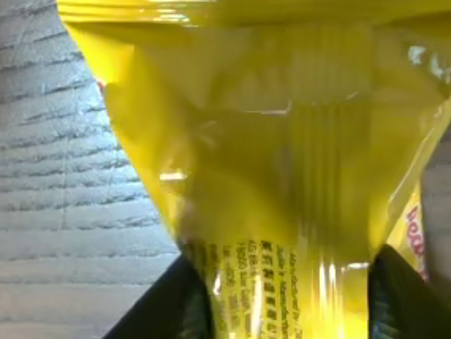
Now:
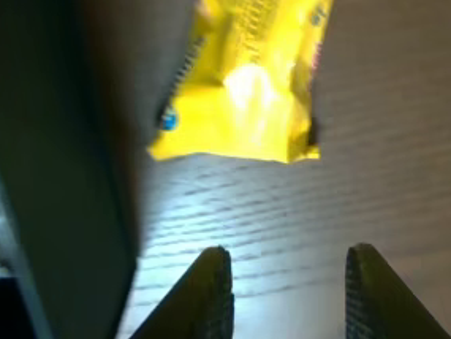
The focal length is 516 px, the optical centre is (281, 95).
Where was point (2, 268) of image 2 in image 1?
out of view
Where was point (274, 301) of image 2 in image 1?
hidden
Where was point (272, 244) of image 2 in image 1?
hidden
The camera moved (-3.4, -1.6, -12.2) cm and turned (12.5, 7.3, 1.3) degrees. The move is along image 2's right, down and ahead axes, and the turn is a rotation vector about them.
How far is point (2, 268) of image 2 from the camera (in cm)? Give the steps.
Match in image 1: out of view, so can't triangulate
Estimated depth: about 14.4 cm
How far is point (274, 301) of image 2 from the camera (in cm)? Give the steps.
Match in image 1: hidden, so can't triangulate
Estimated depth: about 23.6 cm
